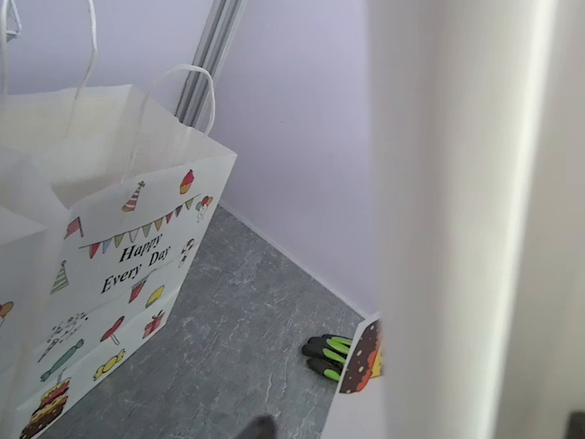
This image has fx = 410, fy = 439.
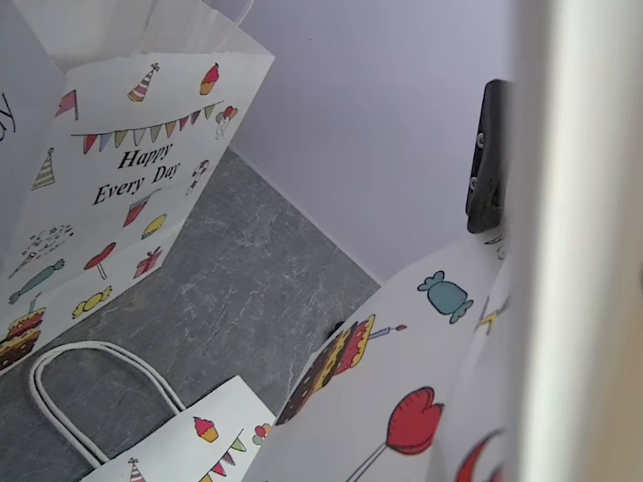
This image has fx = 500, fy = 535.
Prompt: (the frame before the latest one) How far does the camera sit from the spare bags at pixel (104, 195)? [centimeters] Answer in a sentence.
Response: The camera is separated from the spare bags at pixel (104, 195) by 39.3 centimetres.

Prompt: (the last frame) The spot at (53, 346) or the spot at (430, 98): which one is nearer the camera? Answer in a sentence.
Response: Of the spot at (53, 346) and the spot at (430, 98), the shallower in depth is the spot at (53, 346).

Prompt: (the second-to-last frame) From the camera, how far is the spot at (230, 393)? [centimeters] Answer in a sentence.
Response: In camera coordinates, the spot at (230, 393) has a depth of 60.2 centimetres.

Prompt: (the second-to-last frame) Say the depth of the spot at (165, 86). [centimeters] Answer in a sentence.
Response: The spot at (165, 86) lies at roughly 87.7 centimetres from the camera.

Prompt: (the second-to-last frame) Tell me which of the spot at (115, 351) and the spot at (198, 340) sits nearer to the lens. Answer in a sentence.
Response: Of the spot at (115, 351) and the spot at (198, 340), the camera is closer to the spot at (115, 351).

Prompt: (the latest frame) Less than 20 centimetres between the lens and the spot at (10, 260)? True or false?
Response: false

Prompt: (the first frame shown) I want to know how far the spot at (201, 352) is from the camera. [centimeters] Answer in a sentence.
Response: From the look of it, the spot at (201, 352) is 63.8 centimetres from the camera.

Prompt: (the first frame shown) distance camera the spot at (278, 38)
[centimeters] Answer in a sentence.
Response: The depth of the spot at (278, 38) is 81.0 centimetres.

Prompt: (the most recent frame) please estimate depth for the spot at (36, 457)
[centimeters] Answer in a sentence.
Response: The estimated depth of the spot at (36, 457) from the camera is 44.3 centimetres.

